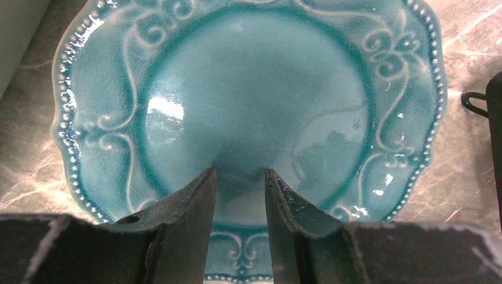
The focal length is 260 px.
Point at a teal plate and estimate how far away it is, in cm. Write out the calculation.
Location: (243, 86)
Edge pixels: (55, 141), (432, 141)
Size in the image = 432 - 55 = 377 px
Real size: about 20.2 cm
Depth = focal length * real size / size in the image = 260 * 20.2 / 377 = 13.9 cm
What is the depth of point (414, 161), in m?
0.153
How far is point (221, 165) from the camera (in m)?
0.154
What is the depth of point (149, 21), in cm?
11.5
